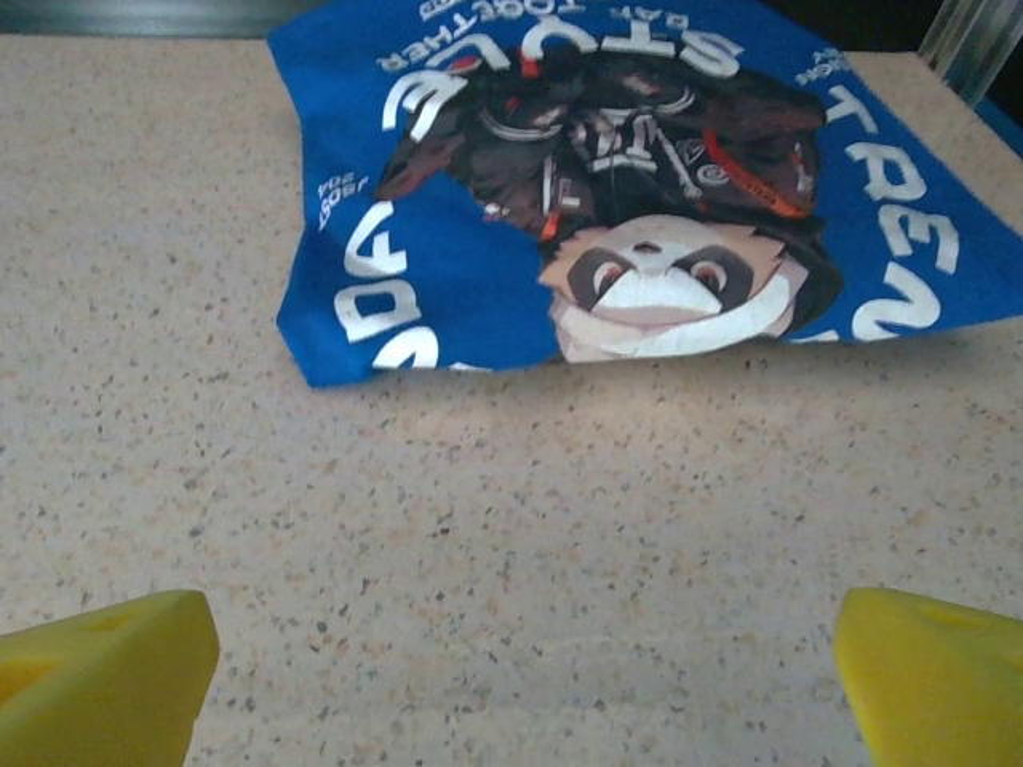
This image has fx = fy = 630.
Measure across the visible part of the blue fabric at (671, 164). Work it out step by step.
Real size ≈ 24.5 cm
Endpoints: (305, 195), (921, 144)
Apparent size = √((921 - 305)² + (195 - 144)²) = 618 px
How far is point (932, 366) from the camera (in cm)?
24.1
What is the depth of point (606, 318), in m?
0.20
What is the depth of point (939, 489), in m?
0.21
